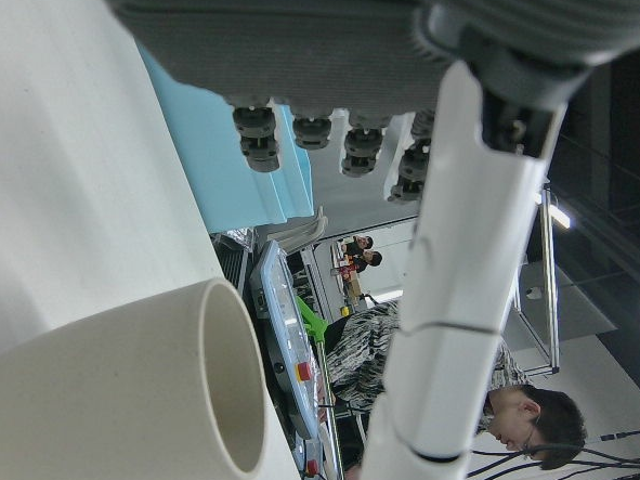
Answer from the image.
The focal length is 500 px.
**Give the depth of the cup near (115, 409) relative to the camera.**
16.6 cm.

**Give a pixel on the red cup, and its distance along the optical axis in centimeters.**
The camera can't see the red cup from here.

